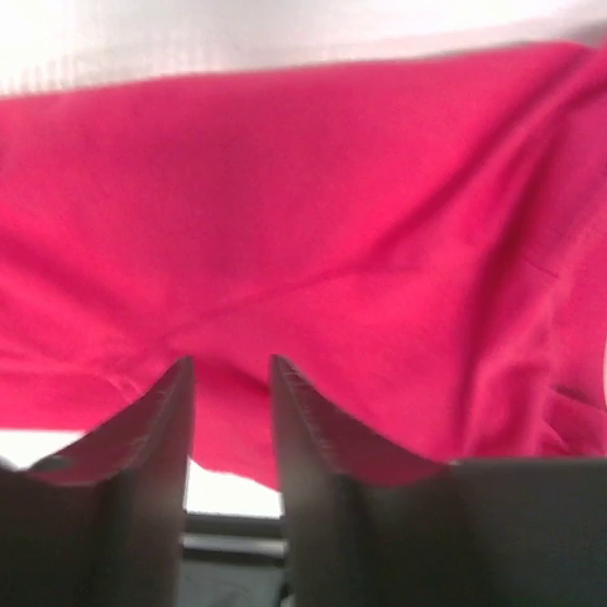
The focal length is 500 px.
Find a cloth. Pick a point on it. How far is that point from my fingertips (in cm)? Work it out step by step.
Where the fingertips would meet: pixel (230, 368), depth ≈ 14.9 cm
Cloth: pixel (208, 215), depth ≈ 18.8 cm
Forward = object depth - fingertip depth = 18.8 - 14.9 = 3.9 cm
Right of the fingertips ≈ -0.9 cm
Down from the fingertips ≈ -5.3 cm
Total distance = √(forward² + right² + down²) = √(3.9² + (-0.9)² + (-5.3)²) = 6.6 cm
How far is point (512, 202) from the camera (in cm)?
18.0
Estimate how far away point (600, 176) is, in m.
0.177
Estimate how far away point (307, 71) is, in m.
0.173
